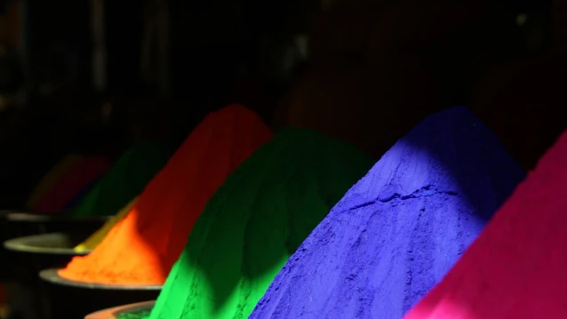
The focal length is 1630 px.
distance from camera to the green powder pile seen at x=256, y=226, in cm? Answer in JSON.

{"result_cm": 114.6}

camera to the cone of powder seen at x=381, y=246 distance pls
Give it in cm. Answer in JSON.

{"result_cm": 95.8}

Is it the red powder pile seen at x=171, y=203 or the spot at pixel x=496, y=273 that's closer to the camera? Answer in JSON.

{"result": "spot at pixel x=496, y=273"}

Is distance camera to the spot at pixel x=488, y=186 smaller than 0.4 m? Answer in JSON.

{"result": false}

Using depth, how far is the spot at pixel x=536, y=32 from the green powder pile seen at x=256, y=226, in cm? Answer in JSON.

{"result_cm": 72.5}

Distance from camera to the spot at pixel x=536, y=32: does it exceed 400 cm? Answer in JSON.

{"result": false}

